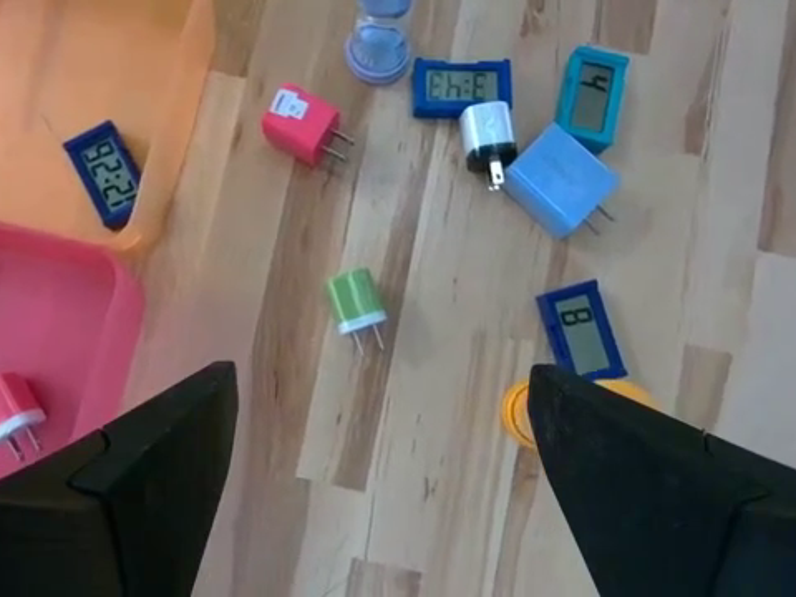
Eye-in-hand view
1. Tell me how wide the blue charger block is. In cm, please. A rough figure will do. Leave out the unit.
6
